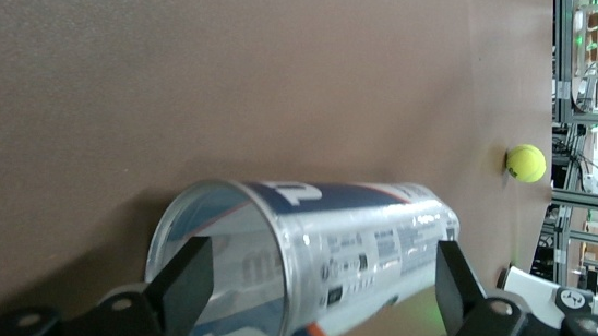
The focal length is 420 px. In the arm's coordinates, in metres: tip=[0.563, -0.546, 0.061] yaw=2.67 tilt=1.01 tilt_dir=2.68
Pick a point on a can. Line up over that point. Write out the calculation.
Can: at (312, 258)
Spot straight below the gripper: (324, 267)
Offset right in the picture: about -0.011 m
Offset up in the picture: about 0.009 m
Picture right, in the arm's axes = (cos(yaw), sin(yaw)) = (cos(2.67), sin(2.67)) = (-0.891, 0.454)
Picture up, in the arm's axes = (-sin(yaw), cos(yaw)) = (-0.454, -0.891)
Move = offset right * picture right + offset up * picture up = -0.011 * (-0.891, 0.454) + 0.009 * (-0.454, -0.891) = (0.006, -0.013) m
Target = tip + move = (0.563, -0.546) + (0.006, -0.013) = (0.569, -0.559) m
Distance to move = sqrt(0.006^2 + (-0.013)^2) = 0.014 m
Lined up before moving (within 0.02 m)? 0.014 < 0.02, so yes
